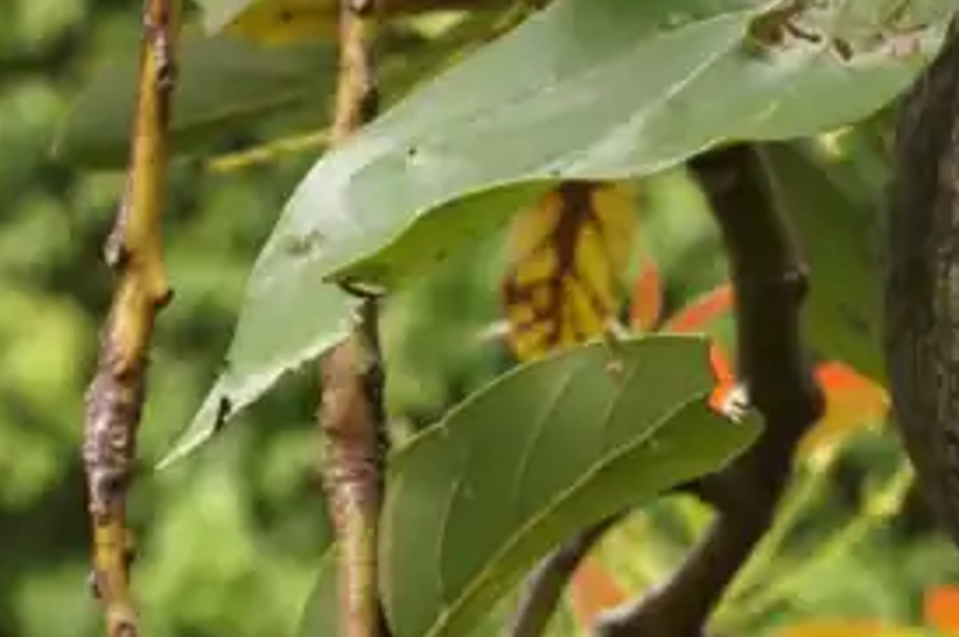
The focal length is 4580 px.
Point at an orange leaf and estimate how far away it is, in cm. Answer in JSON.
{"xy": [568, 267], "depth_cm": 71.0}
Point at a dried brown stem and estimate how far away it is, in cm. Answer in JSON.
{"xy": [726, 495], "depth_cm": 65.9}
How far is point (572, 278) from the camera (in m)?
0.711
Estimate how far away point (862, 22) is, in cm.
51.6
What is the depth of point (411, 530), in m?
0.572
